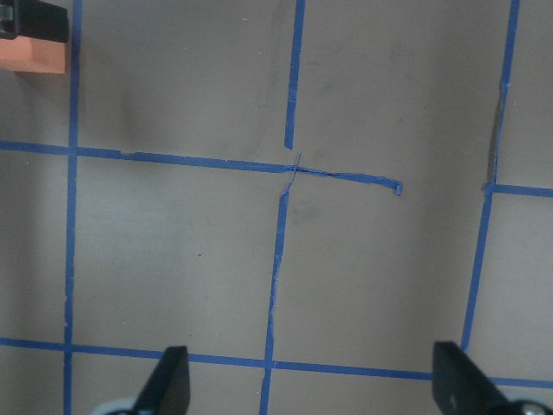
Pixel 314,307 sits 481 mm from the camera.
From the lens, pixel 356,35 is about 440 mm away.
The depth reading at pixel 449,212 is 467 mm.
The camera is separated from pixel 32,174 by 457 mm.
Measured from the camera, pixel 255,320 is 482 mm away.
